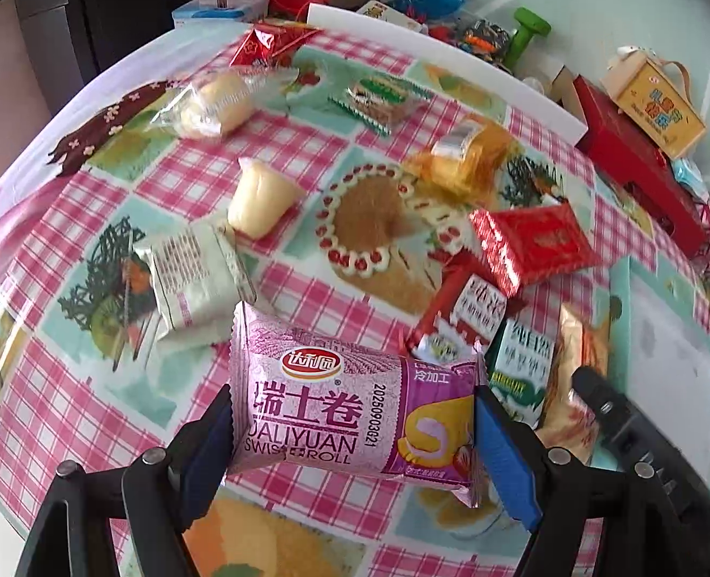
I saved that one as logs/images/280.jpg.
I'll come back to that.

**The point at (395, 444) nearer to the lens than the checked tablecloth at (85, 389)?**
Yes.

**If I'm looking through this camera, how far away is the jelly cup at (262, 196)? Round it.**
Around 0.18 metres.

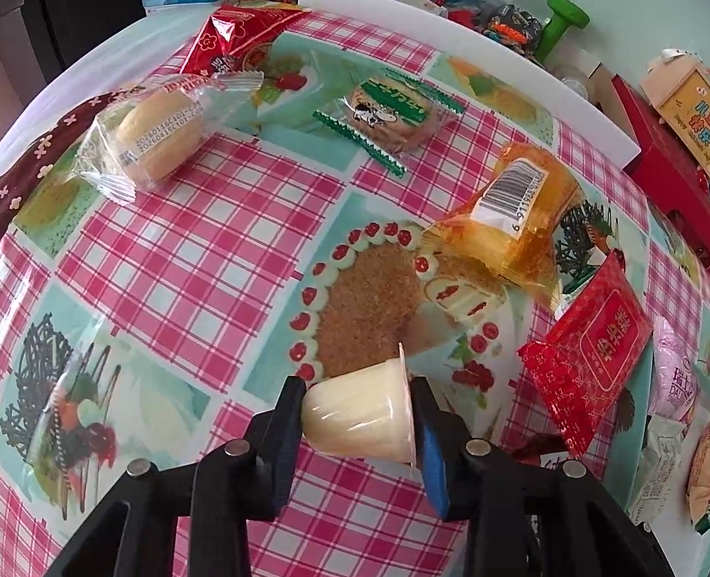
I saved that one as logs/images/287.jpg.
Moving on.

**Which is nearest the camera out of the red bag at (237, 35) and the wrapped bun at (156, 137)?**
The wrapped bun.

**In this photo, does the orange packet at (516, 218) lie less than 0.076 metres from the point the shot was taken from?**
No.

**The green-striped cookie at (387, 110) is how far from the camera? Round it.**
Around 0.17 metres.

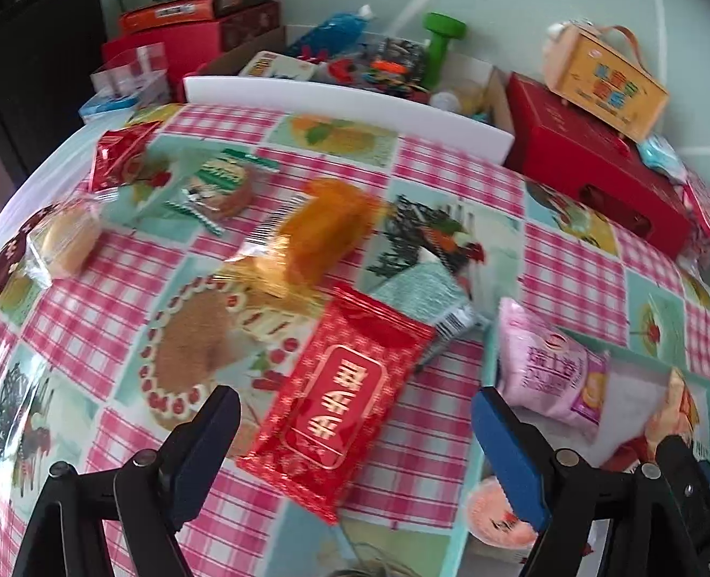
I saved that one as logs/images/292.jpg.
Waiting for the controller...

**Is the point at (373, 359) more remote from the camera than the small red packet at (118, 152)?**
No.

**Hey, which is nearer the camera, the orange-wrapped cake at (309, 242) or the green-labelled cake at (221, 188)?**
The orange-wrapped cake.

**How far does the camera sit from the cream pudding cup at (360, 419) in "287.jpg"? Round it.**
Around 0.10 metres.

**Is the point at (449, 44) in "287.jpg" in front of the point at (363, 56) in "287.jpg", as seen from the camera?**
No.

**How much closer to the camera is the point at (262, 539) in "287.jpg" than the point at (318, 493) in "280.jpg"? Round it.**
0.04 metres.

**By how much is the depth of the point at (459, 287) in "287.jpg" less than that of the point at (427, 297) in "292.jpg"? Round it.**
0.03 metres.

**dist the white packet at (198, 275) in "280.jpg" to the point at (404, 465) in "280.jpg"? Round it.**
Around 0.14 metres.

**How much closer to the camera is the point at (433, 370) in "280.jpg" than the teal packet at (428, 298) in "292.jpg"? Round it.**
0.09 metres.

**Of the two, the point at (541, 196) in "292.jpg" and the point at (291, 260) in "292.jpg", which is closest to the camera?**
The point at (291, 260) in "292.jpg".

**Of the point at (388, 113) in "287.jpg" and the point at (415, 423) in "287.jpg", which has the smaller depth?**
The point at (415, 423) in "287.jpg".

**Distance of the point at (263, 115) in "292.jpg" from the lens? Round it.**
Around 0.30 metres.

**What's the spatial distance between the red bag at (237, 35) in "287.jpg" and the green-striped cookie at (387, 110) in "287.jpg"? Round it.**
Around 0.10 metres.

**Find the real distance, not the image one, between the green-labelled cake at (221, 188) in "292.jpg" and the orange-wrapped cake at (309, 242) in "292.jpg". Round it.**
Around 0.10 metres.

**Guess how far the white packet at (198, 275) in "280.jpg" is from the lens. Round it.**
Around 0.16 metres.

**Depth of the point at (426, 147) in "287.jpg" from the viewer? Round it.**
Around 0.20 metres.

